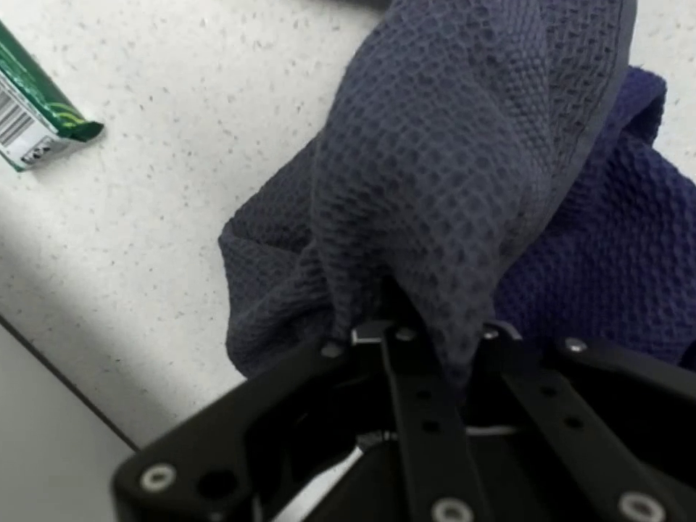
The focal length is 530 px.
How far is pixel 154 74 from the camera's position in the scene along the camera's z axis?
24.8 centimetres

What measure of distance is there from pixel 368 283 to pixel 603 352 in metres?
0.057

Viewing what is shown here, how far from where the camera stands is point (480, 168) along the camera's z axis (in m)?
0.126

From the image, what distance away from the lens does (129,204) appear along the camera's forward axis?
287 mm

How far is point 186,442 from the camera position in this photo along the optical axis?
0.293 ft

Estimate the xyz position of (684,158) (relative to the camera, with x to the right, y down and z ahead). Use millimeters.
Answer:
(152, -46, 247)

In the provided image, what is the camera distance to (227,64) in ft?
0.797

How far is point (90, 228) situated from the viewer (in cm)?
29.7

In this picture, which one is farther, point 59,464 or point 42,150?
point 59,464

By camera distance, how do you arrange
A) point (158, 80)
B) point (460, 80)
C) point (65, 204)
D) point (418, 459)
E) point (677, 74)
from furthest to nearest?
point (65, 204), point (158, 80), point (677, 74), point (460, 80), point (418, 459)

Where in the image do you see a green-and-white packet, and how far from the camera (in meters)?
(7, 94), 0.237 meters

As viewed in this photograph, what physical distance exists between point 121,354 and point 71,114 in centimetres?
16.5

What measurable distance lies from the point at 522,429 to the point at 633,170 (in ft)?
0.332

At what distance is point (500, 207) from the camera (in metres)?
0.126

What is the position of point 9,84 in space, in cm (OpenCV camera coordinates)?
(-15.6, -8.1, 23.5)

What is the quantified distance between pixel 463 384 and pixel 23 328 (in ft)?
1.075

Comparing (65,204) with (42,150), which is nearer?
(42,150)

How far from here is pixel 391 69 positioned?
0.443ft
